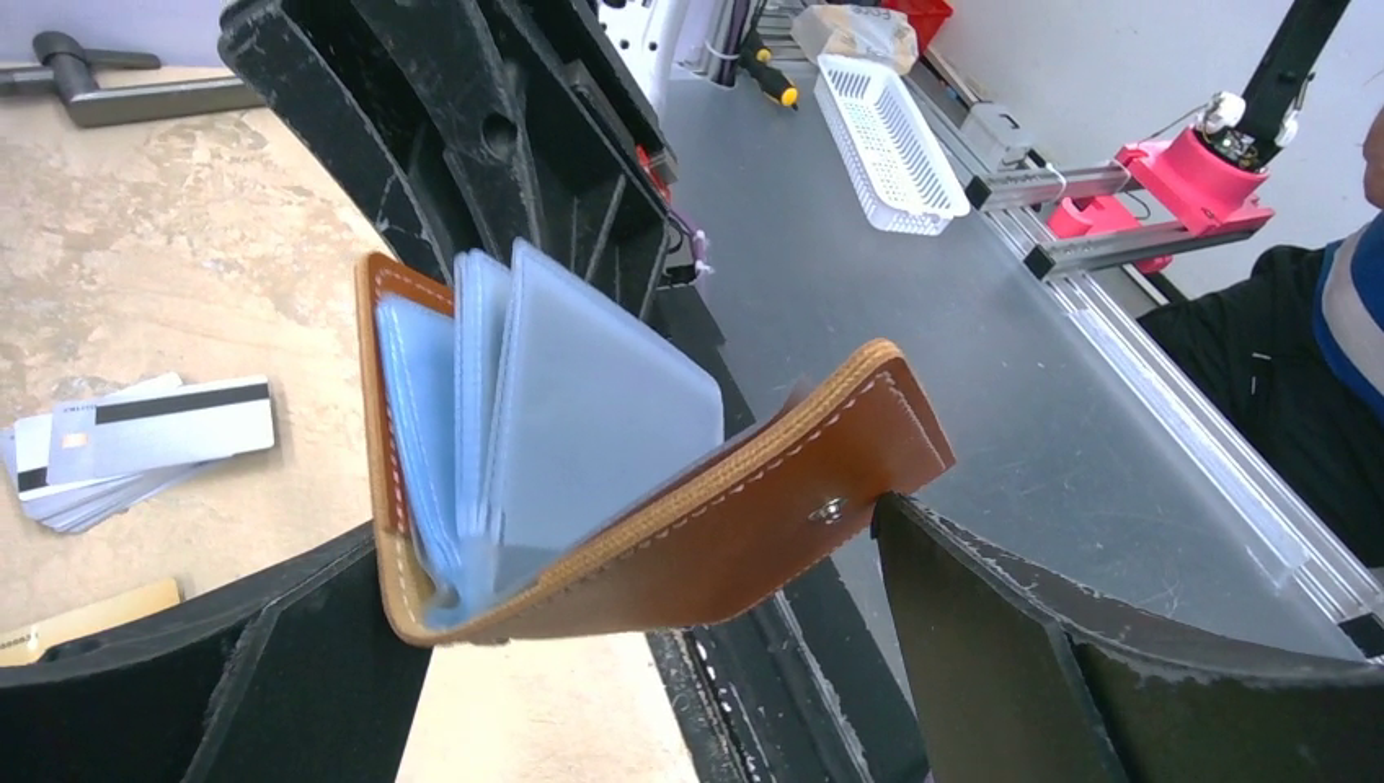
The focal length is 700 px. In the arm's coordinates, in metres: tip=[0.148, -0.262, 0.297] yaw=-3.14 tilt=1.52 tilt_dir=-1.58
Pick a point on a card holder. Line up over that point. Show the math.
Card holder: pixel (733, 529)
Spot straight below the gripper: (567, 775)
Gap right in the image ≈ 0.004 m
Gap up in the image ≈ -0.023 m (measured in the arm's xy plane; from this camera angle, the point appears above the landing spot)
Image right, in the arm's axes = (cos(yaw), sin(yaw)) = (cos(-3.14), sin(-3.14)) = (-1.000, -0.002)
Image up, in the arm's axes = (-sin(yaw), cos(yaw)) = (0.002, -1.000)
Move = gap right · image right + gap up · image up = 0.004 · (-1.000, -0.002) + (-0.023) · (0.002, -1.000) = (-0.004, 0.023) m
New position = tip + move = (0.148, -0.262) + (-0.004, 0.023) = (0.144, -0.239) m
Length of the move = √((-0.004)² + 0.023²) = 0.023 m
Already lined up (within 0.02 m)? 0.023 ≥ 0.02, so no
